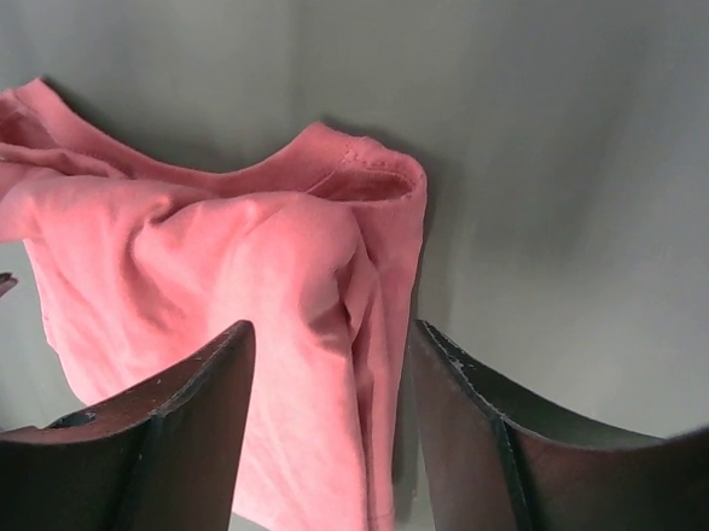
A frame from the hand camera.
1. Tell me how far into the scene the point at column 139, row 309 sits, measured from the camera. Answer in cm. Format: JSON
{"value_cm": 19.6}
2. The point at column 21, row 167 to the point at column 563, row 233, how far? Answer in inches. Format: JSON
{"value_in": 9.9}
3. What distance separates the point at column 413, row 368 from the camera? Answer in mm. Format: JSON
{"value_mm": 144}
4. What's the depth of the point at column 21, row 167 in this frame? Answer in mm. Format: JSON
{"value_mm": 232}
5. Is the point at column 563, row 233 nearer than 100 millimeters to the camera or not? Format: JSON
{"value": false}
